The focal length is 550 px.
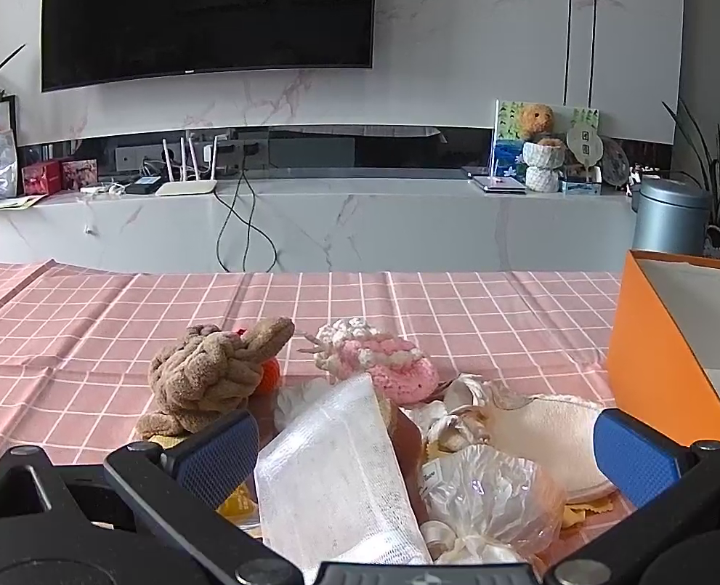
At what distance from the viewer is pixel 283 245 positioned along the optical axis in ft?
5.575

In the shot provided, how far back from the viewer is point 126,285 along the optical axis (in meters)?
0.674

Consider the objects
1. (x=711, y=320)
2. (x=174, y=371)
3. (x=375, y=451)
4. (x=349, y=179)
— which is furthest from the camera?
(x=349, y=179)

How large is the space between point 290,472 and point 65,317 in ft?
1.480

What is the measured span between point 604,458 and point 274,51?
1.746 meters

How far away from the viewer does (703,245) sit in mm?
1466

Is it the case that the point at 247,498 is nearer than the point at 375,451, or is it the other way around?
the point at 375,451

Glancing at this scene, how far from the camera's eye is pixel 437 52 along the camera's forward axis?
170.6 centimetres

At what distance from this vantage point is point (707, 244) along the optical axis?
158.0 centimetres

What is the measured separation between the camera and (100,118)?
1.792m

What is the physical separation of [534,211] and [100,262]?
1.468 meters

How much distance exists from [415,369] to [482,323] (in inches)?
6.59

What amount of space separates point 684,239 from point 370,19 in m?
1.215

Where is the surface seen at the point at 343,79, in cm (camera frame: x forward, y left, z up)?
(174.7, 7.0, 72.5)

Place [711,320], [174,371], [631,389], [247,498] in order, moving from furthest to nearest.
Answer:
[711,320], [631,389], [174,371], [247,498]

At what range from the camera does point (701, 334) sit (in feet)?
1.433

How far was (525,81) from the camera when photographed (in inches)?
68.27

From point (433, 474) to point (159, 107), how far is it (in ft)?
6.117

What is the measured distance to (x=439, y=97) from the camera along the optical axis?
5.792 feet

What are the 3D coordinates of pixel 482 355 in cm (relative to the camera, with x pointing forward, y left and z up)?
(50.1, -11.5, -6.1)

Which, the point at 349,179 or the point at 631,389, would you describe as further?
the point at 349,179

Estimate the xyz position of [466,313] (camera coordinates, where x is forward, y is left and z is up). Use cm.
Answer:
(58.7, -11.7, -2.3)

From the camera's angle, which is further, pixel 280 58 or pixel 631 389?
pixel 280 58
